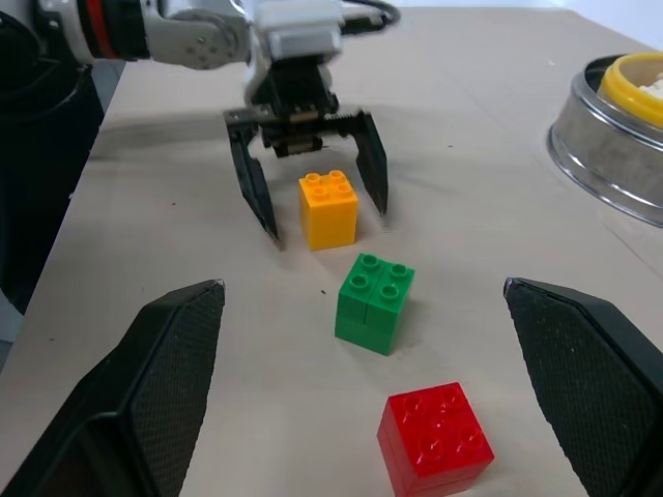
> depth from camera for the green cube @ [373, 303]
19.4 centimeters
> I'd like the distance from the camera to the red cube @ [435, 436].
15.2 centimeters
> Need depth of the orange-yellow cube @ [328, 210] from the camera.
24.7 centimeters
